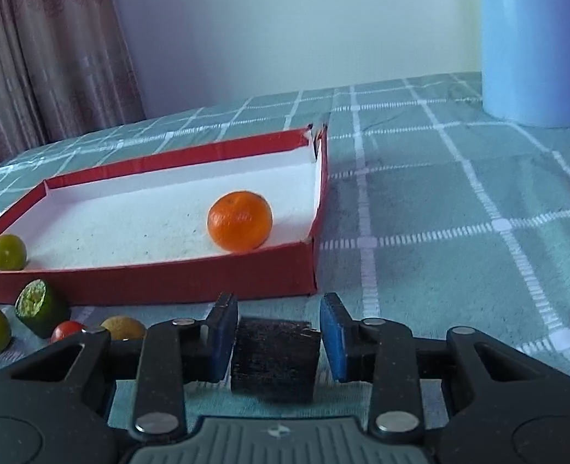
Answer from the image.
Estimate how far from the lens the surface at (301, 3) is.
1041 millimeters
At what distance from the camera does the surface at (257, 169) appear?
383 millimeters
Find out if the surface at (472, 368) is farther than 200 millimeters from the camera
No
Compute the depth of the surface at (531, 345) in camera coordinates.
156 millimeters
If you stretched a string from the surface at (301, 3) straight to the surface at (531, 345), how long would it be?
1134 millimeters
